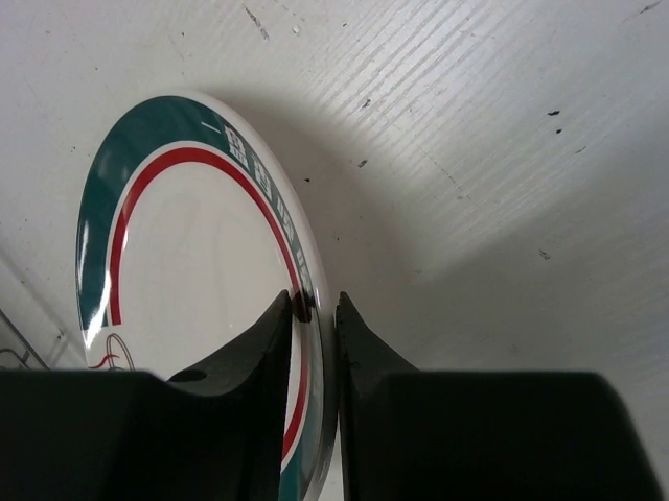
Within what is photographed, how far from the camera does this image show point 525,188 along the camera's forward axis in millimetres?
137

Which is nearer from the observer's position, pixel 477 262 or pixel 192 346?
pixel 477 262

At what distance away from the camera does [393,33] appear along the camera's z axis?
5.45 inches

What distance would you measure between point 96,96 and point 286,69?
11.4 cm

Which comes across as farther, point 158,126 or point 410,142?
point 158,126

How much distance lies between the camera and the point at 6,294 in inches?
12.54

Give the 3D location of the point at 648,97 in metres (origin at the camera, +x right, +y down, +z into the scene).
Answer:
(0.090, -0.046, 0.116)

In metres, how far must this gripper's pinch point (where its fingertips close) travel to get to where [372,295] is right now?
0.035

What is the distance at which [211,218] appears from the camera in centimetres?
18.7

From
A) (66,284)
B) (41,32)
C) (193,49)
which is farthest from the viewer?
(66,284)

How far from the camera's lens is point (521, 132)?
132 millimetres

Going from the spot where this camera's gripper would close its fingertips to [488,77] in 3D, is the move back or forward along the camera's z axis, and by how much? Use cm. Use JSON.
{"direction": "back", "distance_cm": 1.9}

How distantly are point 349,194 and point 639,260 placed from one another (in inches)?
4.01

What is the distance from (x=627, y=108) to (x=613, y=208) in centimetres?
3.0

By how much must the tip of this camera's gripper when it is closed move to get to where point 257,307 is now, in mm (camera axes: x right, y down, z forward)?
(-30, 7, 42)

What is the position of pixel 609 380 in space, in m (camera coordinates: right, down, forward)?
(0.100, 0.045, 0.147)

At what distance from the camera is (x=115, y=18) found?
0.185 m

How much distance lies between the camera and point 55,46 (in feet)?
0.678

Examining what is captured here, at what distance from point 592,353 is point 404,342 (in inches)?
2.77

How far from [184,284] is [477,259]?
0.145 metres

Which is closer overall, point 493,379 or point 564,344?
point 493,379

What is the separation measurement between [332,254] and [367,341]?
0.083m

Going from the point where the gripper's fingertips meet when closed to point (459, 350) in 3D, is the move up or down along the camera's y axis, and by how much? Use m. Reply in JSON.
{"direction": "down", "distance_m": 0.022}

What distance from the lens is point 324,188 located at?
0.169 metres

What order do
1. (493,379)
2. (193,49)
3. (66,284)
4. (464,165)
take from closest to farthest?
(493,379), (464,165), (193,49), (66,284)

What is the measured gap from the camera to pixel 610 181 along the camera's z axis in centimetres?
12.6

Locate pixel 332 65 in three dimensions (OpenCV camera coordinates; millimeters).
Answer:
(-1, -71, 151)
